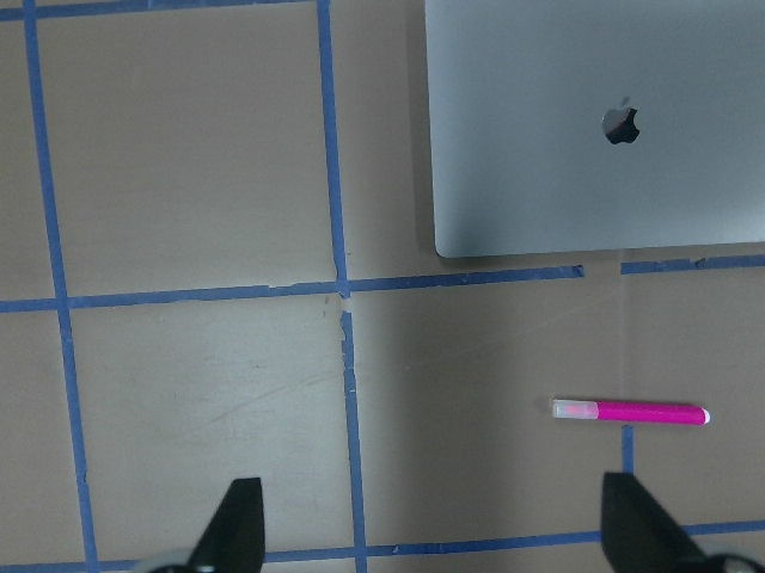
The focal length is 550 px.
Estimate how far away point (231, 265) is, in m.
0.468
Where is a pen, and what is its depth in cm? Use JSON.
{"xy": [629, 413], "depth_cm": 47.3}
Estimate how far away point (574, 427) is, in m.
0.485
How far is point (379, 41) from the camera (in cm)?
45.0
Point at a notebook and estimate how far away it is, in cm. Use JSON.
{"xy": [575, 156], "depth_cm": 45.2}
